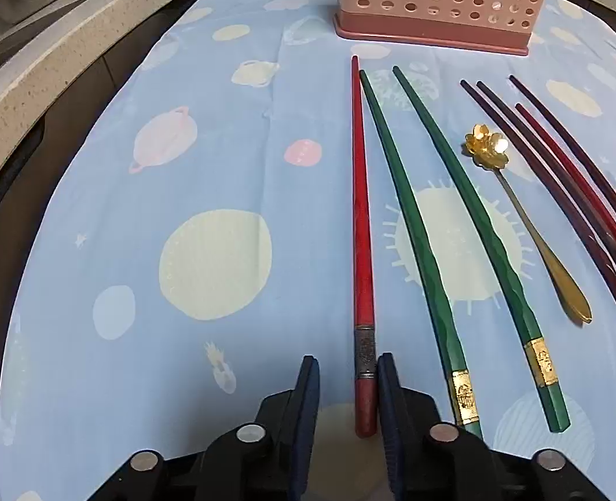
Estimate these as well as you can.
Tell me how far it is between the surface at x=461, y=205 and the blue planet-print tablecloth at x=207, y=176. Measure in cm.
About 12.7 centimetres apart.
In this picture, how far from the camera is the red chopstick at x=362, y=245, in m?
Around 0.148 metres.
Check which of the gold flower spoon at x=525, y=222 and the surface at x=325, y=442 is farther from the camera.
I think the gold flower spoon at x=525, y=222.
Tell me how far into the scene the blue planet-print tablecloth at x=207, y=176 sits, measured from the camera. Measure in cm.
17.6 centimetres from the camera.
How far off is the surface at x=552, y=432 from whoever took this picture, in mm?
The surface at x=552, y=432 sits about 99 millimetres away.
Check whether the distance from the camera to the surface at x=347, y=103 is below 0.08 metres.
No.
